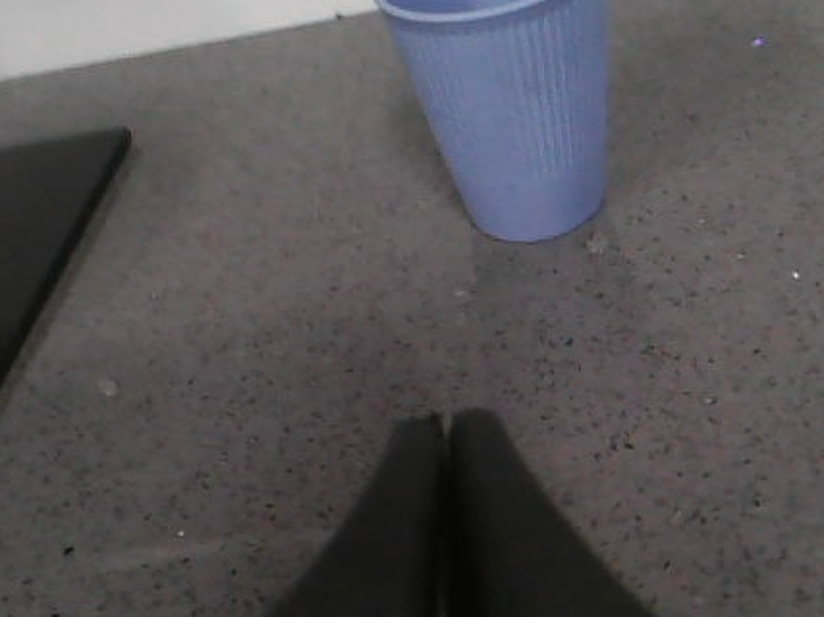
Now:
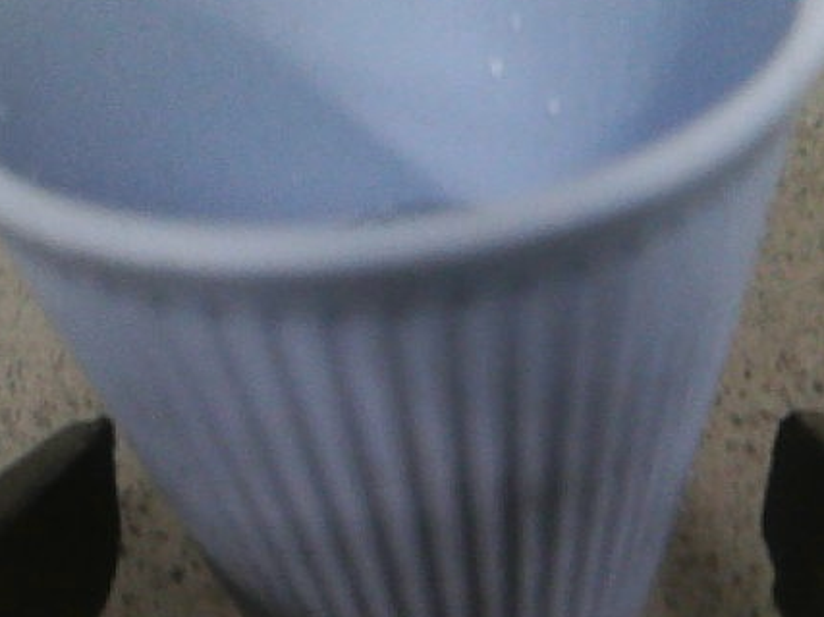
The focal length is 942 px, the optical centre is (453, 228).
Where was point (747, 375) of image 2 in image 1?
[665, 119]
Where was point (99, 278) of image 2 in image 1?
[431, 34]
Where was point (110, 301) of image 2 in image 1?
[433, 40]
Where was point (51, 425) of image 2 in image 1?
[356, 174]
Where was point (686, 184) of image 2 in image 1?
out of view
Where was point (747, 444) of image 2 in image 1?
[660, 143]
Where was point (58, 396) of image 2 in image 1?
[356, 164]
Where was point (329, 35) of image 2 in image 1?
out of view
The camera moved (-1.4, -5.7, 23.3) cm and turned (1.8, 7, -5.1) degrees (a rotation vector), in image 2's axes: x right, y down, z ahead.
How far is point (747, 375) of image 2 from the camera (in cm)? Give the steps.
Match in image 1: (665, 119)
Lens distortion: small
Without the rotation = (665, 119) rotated by (-1.8, -7, 5.1) degrees = (554, 165)
Parallax in y = 165 − 375 = -210 px
Pixels from centre = 165 − 228 = -63 px
Depth = (focal length × move down − pixels from centre × move ahead) ÷ parallax = (942 × (-5.7) − (-63) × 23.3) ÷ (-210) = (-5369.4 − (-1467.9)) ÷ (-210) = -3901.5 ÷ (-210) = 18.6 cm
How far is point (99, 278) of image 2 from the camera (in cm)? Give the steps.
Match in image 1: (431, 34)
Lens distortion: small
Without the rotation = (431, 34) rotated by (-1.8, -7, 5.1) degrees = (332, 57)
Parallax in x = 332 − 99 = 233 px
Pixels from centre = 332 − 453 = -121 px
Depth = (focal length × move right − pixels from centre × move ahead) ÷ parallax = (942 × (-1.4) − (-121) × 23.3) ÷ 233 = (-1318.8 − (-2819.3)) ÷ 233 = 1500.5 ÷ 233 = 6.4 cm
